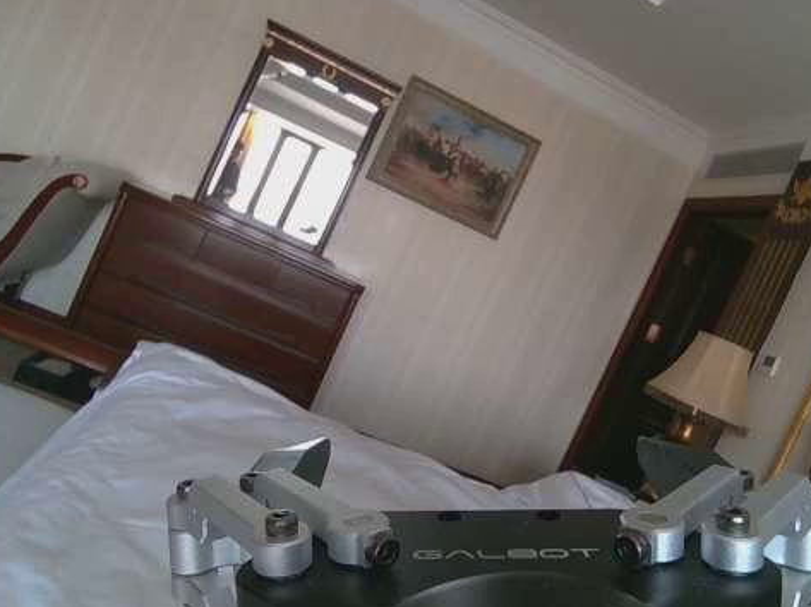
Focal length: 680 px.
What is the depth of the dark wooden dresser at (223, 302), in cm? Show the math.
True size: about 109.5 cm
Endpoints: (97, 248), (335, 351)
Size in pixels = sqrt((335 - 97)^2 + (351 - 248)^2) = 259 px
Distance from the camera = focal length * true size / size in pixels = 680 * 109.5 / 259 = 287.5 cm
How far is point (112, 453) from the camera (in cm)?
104.0
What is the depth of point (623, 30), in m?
3.056
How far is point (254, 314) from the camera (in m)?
3.001
